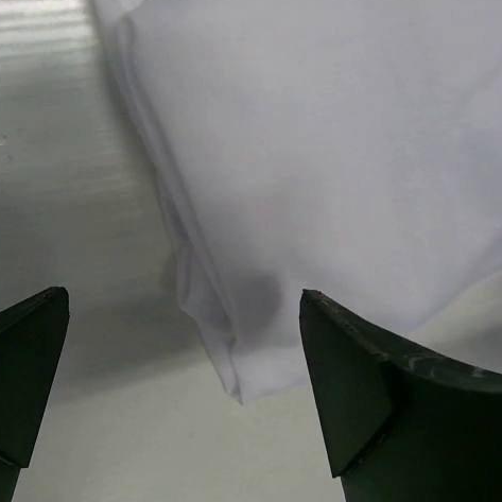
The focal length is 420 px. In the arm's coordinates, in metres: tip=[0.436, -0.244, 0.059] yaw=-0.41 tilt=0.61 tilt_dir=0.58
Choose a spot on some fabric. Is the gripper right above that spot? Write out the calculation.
Fabric: at (345, 141)
Going straight down, the gripper lands at: (150, 254)
Offset right in the picture ≈ 0.095 m
Offset up in the picture ≈ 0.046 m
Picture right, in the arm's axes = (cos(yaw), sin(yaw)) = (cos(-0.41), sin(-0.41)) = (0.917, -0.399)
Picture up, in the arm's axes = (-sin(yaw), cos(yaw)) = (0.399, 0.917)
Move = offset right × picture right + offset up × picture up = 0.095 × (0.917, -0.399) + 0.046 × (0.399, 0.917) = (0.105, 0.004) m
New position = tip + move = (0.436, -0.244) + (0.105, 0.004) = (0.541, -0.240) m
Distance to move = √(0.105² + 0.004²) = 0.105 m
Lined up (within 0.02 m)? 0.105 ≥ 0.02, so no
